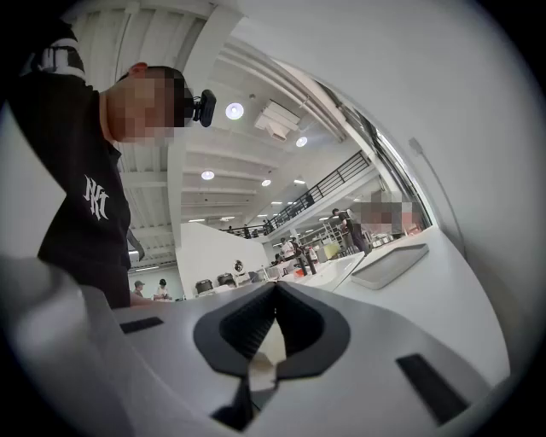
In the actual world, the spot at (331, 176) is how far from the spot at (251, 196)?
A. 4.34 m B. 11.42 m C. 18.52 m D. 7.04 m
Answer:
A.
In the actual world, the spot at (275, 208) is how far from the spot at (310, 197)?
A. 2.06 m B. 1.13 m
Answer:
A.
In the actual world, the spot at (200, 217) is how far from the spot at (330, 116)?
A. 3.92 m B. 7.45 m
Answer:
B.
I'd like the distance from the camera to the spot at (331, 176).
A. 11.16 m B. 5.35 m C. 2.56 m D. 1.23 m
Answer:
B.
